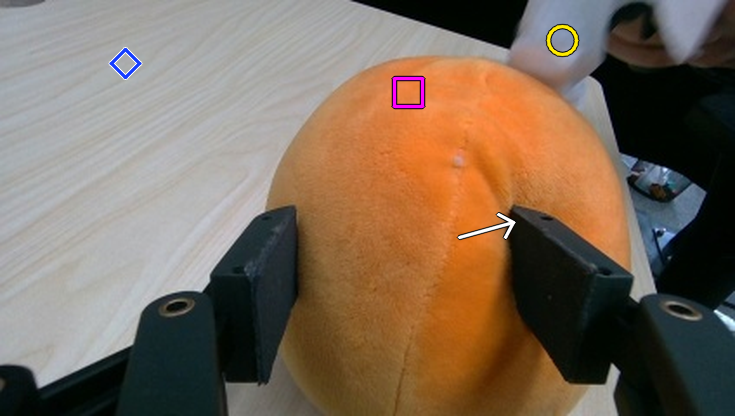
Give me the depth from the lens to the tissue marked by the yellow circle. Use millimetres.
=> 122
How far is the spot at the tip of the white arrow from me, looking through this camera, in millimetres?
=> 88
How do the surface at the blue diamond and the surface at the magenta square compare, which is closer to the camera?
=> surface at the magenta square
